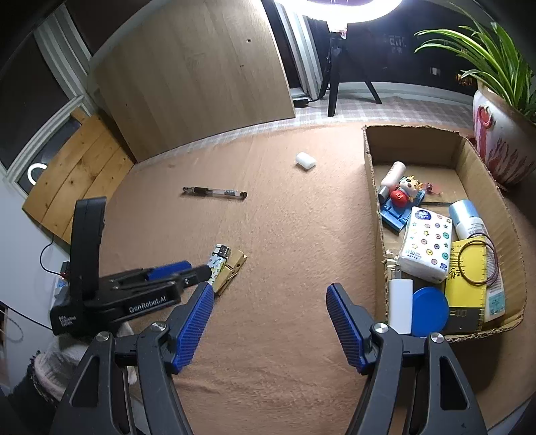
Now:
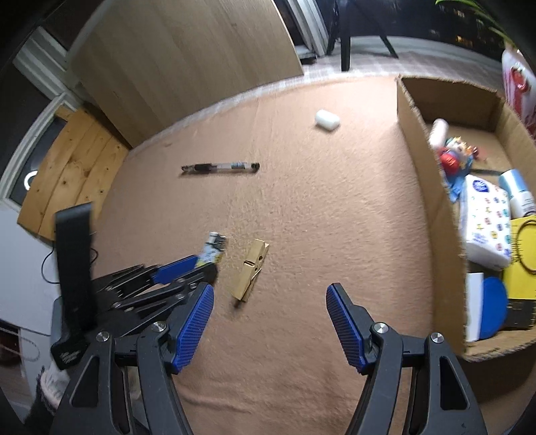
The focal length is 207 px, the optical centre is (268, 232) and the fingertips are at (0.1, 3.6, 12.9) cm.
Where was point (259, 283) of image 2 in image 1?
[236, 284]
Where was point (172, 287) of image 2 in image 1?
[166, 284]
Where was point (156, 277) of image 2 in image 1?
[152, 275]
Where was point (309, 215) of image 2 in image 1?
[280, 236]
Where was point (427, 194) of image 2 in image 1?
[374, 223]
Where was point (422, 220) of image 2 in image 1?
[371, 243]
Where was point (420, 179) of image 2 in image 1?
[372, 211]
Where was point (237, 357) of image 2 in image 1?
[213, 343]
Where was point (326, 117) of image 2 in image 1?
[305, 158]
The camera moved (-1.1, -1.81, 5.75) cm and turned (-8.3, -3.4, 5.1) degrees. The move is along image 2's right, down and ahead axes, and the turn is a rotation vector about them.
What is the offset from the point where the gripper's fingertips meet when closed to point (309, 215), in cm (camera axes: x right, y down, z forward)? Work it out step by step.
Same point in image 1: (280, 236)
Lens distortion: too large to triangulate
Depth by eye ~ 19.8 cm
Right of the camera = (x - centre x) * depth / focal length = (309 - 268) * 19.8 / 207 = 3.9 cm
Down from the camera = (y - centre y) * depth / focal length = (215 - 232) * 19.8 / 207 = -1.6 cm
From the fingertips = (right, down, depth) - fingertips = (3.9, -1.6, 19.8) - (0.1, 3.6, 12.9) = (3.8, -5.2, 6.9) cm
Between the fingers? no
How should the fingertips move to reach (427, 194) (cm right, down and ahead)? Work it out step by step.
Same point in image 1: (374, 223)
Lens distortion: too large to triangulate
Depth by eye ~ 13.8 cm
Right of the camera ~ 13.8 cm
Down from the camera ~ -3.3 cm
From the fingertips = (right, down, depth) - fingertips = (13.8, -3.3, 13.8) - (0.1, 3.6, 12.9) = (13.7, -6.9, 0.9) cm
Between the fingers? no
